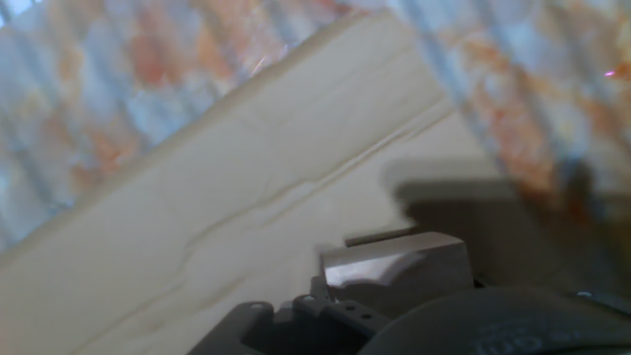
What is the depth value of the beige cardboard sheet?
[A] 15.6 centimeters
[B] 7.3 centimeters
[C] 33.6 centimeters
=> C
